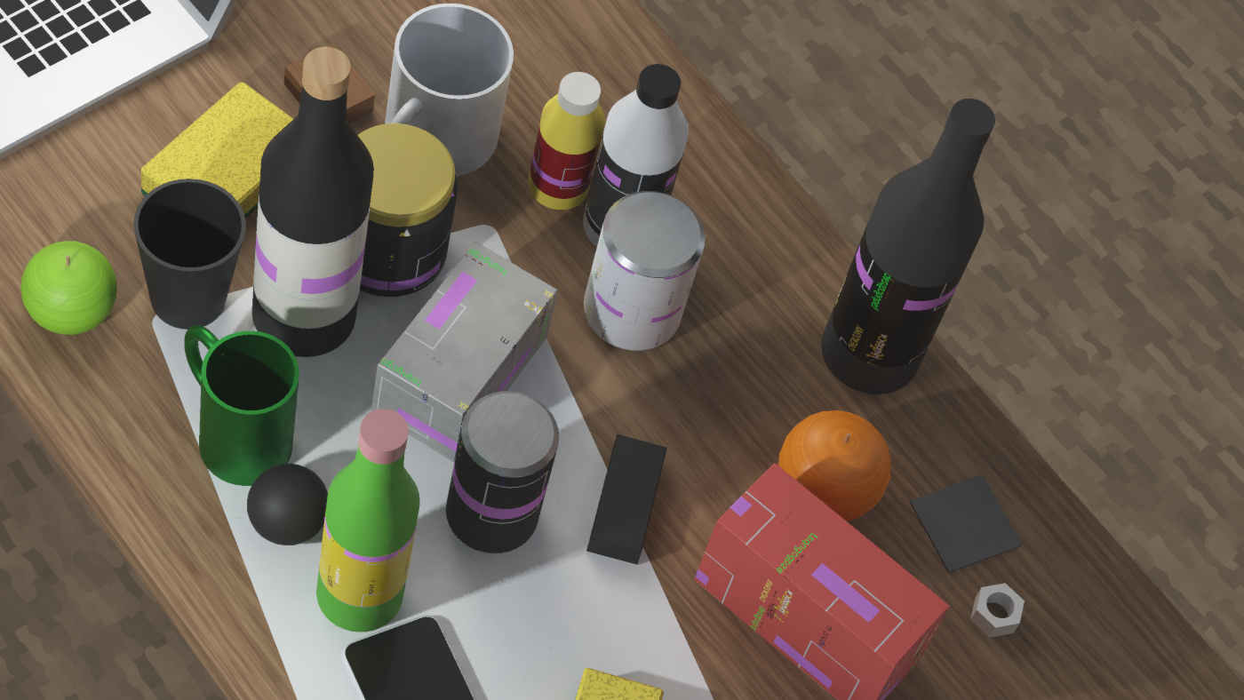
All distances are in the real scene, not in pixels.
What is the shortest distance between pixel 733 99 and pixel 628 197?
1.401 m

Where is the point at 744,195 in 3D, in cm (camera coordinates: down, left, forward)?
(-11.9, -9.4, 211.1)

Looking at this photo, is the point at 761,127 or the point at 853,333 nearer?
the point at 853,333

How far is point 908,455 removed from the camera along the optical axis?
2013mm

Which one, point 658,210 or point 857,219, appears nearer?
point 658,210

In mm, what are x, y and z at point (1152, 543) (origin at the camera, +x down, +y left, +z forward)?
(219, -602, 3103)

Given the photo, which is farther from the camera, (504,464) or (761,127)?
(761,127)

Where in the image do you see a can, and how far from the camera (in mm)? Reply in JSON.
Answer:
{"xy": [501, 472], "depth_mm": 1818}

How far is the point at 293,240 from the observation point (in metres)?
1.852

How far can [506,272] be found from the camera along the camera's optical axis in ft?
6.435

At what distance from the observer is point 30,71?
2.057 metres

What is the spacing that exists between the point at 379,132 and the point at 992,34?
1.645 meters

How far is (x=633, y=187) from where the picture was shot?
1.988 m

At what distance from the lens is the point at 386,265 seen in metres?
1.973

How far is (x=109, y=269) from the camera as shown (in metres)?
1.939

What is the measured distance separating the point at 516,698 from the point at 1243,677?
4.586ft

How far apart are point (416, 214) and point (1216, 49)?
6.012 ft

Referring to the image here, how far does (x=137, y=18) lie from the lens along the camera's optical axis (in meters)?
2.097
